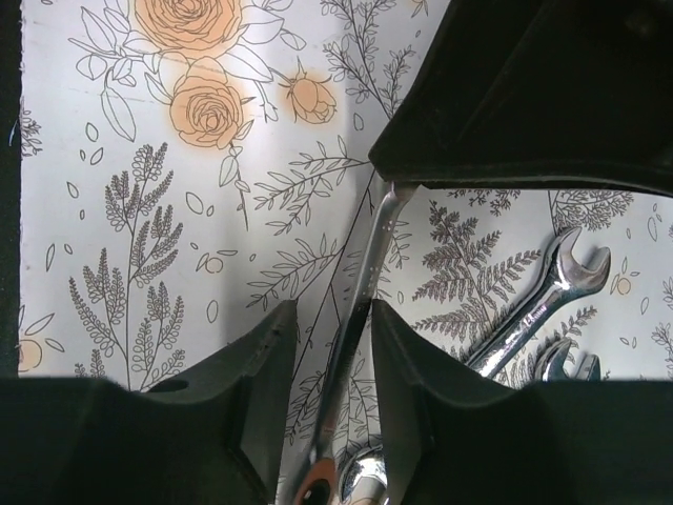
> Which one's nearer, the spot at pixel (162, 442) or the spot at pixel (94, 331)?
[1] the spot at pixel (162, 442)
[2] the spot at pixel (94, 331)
1
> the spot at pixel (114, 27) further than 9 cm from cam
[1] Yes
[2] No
1
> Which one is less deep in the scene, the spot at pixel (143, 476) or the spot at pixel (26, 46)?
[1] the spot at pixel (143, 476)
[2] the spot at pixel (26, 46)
1
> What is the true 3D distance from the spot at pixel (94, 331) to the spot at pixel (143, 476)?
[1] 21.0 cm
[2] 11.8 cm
2
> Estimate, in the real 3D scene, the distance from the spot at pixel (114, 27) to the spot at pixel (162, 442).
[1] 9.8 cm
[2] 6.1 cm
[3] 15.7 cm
3
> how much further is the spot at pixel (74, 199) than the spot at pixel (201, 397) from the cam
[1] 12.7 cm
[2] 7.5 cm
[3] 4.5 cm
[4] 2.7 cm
2
